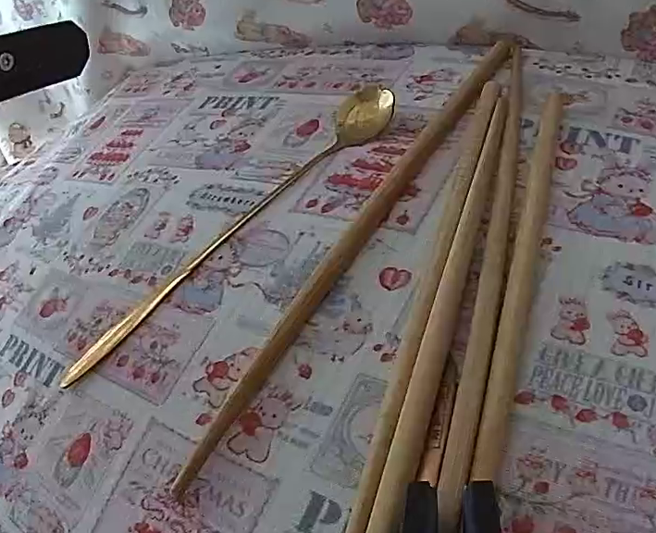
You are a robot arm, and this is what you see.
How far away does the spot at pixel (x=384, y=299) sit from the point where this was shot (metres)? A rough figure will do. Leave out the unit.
0.18
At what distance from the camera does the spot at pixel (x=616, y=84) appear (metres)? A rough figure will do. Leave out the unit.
0.22
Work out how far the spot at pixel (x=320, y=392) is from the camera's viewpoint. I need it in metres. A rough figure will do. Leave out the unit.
0.16
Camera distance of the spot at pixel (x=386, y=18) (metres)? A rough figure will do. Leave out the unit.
0.28
